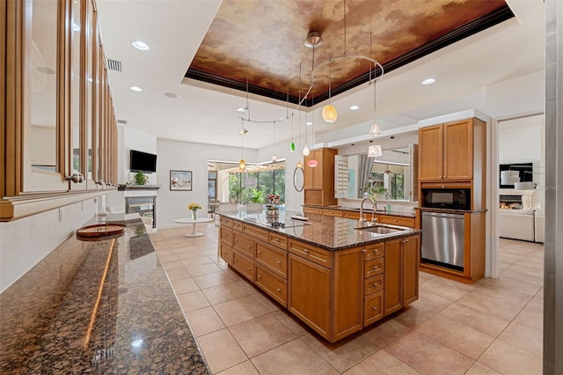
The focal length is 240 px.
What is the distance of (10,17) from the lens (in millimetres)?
444

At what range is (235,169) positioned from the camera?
31.7 ft

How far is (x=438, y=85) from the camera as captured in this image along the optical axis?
363 centimetres

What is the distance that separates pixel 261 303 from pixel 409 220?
2734mm

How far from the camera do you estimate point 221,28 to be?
2.73m

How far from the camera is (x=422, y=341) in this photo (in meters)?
2.09

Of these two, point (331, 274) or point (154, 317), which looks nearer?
point (154, 317)

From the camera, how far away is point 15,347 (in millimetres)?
715

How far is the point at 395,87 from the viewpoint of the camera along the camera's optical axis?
366 centimetres

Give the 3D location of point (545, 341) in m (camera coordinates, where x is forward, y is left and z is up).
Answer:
(0.44, -0.47, -0.27)

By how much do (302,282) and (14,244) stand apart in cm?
189

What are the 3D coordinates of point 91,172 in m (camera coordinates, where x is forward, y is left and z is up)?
(1.16, 0.90, 0.07)

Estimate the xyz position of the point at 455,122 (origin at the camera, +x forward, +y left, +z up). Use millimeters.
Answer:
(3510, -2507, 933)

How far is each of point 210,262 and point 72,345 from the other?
3.59 metres

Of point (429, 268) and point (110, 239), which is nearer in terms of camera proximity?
point (110, 239)

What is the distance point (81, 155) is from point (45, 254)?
109 cm

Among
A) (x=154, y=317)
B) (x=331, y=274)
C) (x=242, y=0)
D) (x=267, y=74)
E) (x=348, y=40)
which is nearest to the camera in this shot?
(x=154, y=317)

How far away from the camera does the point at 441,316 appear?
2.48 metres

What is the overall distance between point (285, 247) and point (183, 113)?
12.6 feet

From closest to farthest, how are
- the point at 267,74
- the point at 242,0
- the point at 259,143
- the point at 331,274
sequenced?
1. the point at 331,274
2. the point at 242,0
3. the point at 267,74
4. the point at 259,143

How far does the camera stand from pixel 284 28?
8.90 feet

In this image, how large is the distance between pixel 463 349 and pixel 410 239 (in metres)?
0.95

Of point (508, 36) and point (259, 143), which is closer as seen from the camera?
point (508, 36)
